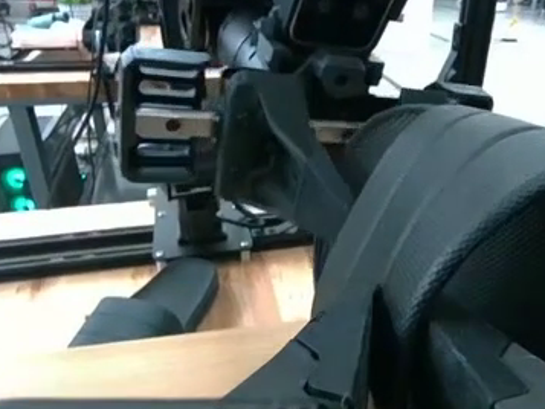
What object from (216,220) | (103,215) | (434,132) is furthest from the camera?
(103,215)

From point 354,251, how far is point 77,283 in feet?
1.944

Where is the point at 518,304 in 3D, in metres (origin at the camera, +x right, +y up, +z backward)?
(0.075, -0.030, -0.140)

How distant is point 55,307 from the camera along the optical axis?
0.603 metres

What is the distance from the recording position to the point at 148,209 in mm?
781

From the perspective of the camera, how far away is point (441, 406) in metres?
0.074

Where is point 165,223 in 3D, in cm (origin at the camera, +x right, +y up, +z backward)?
(-14.4, -2.7, -71.6)

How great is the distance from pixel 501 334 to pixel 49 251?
699 mm

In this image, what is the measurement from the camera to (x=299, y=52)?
209 millimetres

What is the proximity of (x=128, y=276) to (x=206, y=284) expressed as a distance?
123 millimetres

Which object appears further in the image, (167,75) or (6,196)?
(6,196)

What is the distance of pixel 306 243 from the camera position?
27.72 inches

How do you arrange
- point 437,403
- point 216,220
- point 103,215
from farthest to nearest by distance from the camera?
point 103,215 → point 216,220 → point 437,403

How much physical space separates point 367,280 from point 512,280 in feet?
0.217

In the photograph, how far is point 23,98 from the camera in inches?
64.64

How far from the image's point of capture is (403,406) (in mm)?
84

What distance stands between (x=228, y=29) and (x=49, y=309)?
46.4cm

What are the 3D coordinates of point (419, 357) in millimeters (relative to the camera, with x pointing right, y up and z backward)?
(26, -27, -83)

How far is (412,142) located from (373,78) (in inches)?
4.25

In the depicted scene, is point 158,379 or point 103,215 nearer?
point 158,379

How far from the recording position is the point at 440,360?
0.074 metres

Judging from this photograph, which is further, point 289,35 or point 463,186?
point 289,35

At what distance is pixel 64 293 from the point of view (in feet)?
2.039
